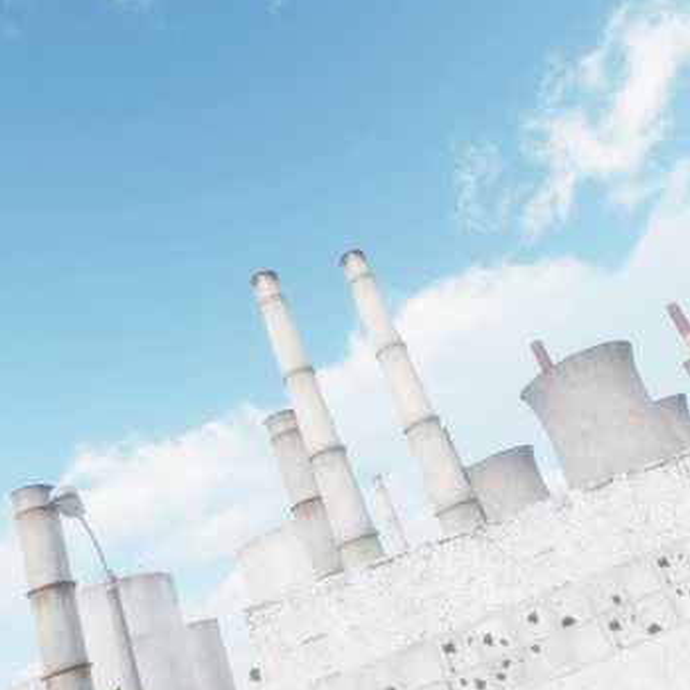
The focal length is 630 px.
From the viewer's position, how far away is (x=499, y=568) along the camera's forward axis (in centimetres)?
1959

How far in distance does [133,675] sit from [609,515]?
15815 millimetres

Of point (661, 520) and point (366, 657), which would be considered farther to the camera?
point (661, 520)

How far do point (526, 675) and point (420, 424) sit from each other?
17.0 m

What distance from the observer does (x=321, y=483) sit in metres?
40.6

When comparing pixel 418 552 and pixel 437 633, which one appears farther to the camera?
pixel 418 552

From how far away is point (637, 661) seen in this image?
18.4 metres

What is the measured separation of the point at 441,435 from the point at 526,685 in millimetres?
16358

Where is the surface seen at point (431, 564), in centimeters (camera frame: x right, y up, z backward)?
(284, -720, -1953)

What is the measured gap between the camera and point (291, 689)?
17.5 metres

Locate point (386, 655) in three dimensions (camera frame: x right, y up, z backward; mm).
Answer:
(1284, -9530, -18092)

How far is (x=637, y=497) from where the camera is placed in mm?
21121

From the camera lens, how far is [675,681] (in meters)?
18.1

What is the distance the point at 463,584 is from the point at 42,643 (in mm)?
77601

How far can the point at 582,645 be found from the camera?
25312 millimetres

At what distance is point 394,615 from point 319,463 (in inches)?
888

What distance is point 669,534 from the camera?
20.5 m

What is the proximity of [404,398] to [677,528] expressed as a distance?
24352mm

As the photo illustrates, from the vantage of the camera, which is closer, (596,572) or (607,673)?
(607,673)

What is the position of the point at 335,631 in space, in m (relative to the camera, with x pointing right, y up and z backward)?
(-0.28, -8.85, -18.33)

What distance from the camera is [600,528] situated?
2046cm
